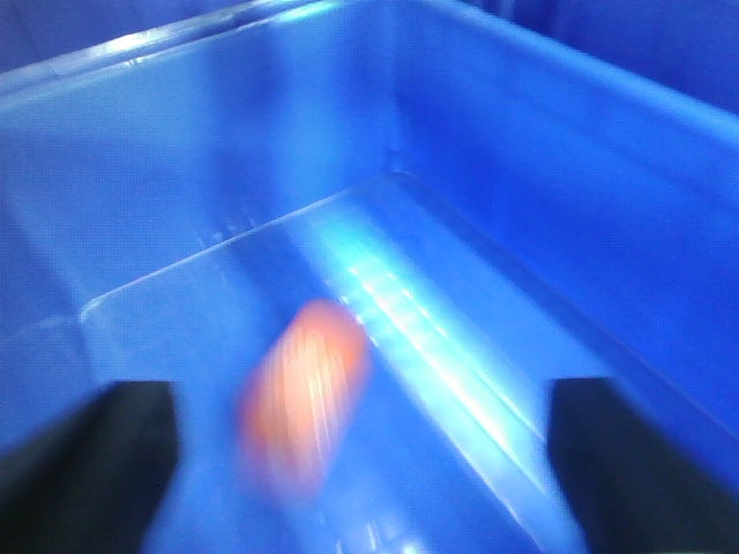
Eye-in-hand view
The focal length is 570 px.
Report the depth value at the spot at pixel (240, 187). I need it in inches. 16.7 inches
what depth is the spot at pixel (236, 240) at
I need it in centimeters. 43.6 centimeters
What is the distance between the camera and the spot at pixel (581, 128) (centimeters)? 30.0 centimeters
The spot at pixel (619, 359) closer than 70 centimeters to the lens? yes
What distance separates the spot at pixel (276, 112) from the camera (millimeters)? 408 millimeters
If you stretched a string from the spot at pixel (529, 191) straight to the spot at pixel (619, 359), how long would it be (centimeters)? 11.3 centimeters
